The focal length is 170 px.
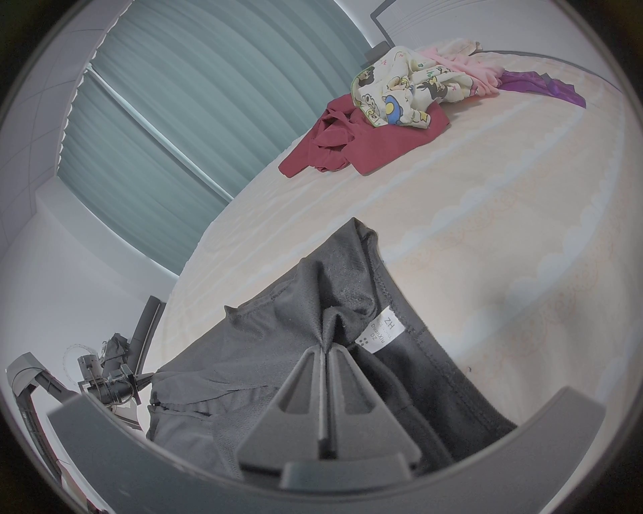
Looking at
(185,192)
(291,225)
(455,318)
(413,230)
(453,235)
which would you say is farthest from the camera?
(185,192)

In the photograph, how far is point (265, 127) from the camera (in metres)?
1.177

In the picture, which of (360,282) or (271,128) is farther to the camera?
(271,128)

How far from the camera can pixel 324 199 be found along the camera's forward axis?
24.2 centimetres

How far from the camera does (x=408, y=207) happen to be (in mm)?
141

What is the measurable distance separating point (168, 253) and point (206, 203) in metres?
0.984

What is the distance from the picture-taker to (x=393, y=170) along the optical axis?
0.599ft

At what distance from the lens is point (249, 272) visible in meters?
0.263

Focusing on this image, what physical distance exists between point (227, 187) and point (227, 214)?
820 mm

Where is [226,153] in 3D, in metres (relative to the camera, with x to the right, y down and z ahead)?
(-0.813, -0.894, 1.249)

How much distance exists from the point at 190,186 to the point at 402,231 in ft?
6.361

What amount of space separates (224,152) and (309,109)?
2.625 ft

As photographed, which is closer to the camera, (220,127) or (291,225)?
(291,225)

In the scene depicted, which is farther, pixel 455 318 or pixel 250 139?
pixel 250 139

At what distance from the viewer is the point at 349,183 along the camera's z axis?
0.227 meters

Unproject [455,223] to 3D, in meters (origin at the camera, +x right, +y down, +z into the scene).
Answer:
(0.098, -0.024, 0.106)

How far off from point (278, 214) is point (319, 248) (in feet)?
0.636

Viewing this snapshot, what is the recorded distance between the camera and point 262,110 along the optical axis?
108.0 centimetres

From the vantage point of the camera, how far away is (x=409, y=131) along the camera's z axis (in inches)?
6.79

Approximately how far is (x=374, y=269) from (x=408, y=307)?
38mm

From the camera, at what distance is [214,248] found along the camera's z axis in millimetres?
567

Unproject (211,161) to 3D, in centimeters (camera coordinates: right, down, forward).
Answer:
(-96.9, -85.0, 126.1)

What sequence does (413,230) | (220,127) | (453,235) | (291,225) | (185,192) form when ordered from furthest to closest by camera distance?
1. (185,192)
2. (220,127)
3. (291,225)
4. (413,230)
5. (453,235)
